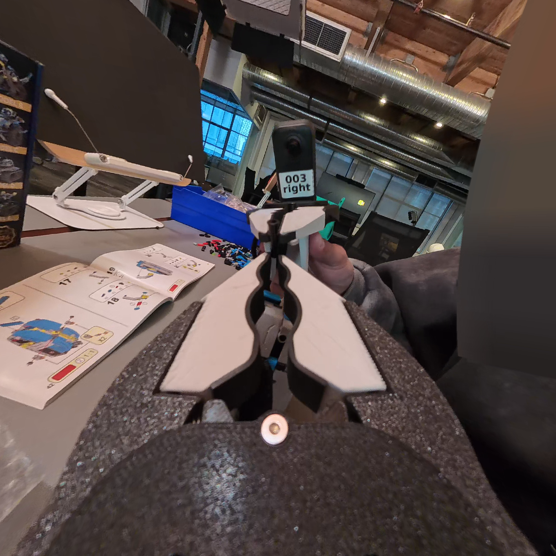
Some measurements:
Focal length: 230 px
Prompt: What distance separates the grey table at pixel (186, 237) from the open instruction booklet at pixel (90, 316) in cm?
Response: 39.5cm.

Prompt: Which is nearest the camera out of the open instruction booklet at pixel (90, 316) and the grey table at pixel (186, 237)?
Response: The open instruction booklet.

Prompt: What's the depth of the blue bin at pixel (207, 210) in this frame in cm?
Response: 68.7cm.

